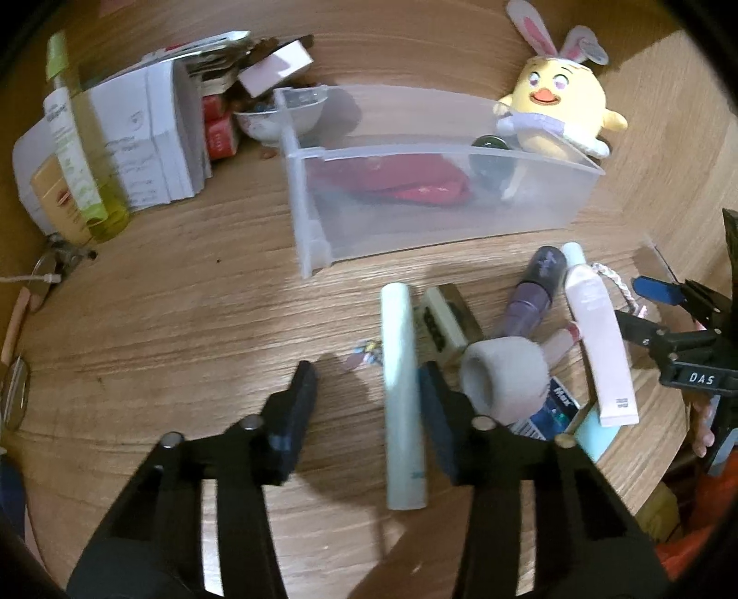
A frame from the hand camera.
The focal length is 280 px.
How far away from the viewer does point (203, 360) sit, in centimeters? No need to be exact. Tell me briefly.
Its depth is about 13 cm.
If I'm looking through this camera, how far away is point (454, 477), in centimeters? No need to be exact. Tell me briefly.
I'd say 6 cm.
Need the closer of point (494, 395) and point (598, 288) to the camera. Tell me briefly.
point (494, 395)
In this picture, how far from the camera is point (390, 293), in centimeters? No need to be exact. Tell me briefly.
14 cm or so.
